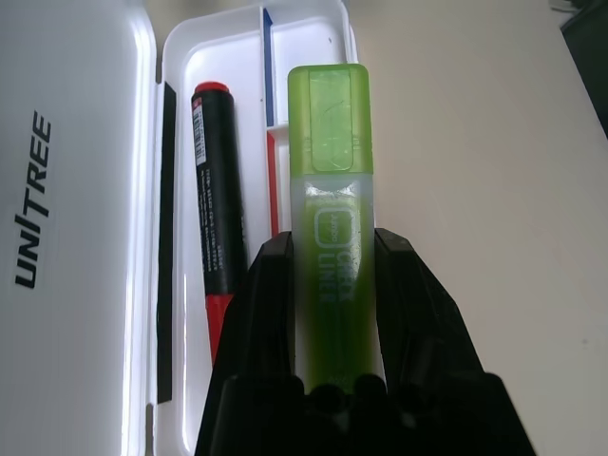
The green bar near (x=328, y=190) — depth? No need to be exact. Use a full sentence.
Measured from the camera, the green bar near (x=328, y=190) is 10cm away.

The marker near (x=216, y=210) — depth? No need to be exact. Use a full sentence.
Measured from the camera, the marker near (x=216, y=210) is 15cm away.

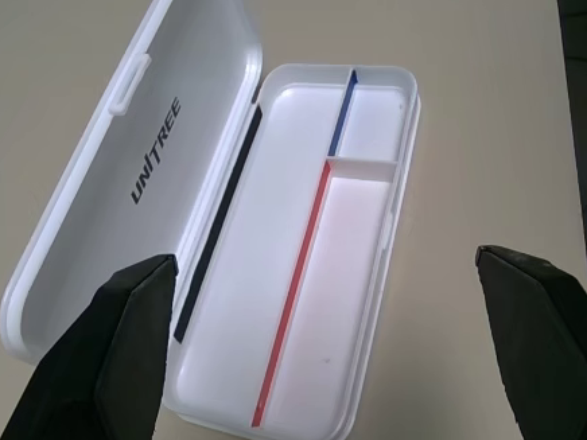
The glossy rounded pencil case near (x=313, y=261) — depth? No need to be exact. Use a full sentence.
Measured from the camera, the glossy rounded pencil case near (x=313, y=261) is 25cm away.

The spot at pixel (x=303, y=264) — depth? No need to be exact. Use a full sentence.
Measured from the camera, the spot at pixel (x=303, y=264) is 25cm away.

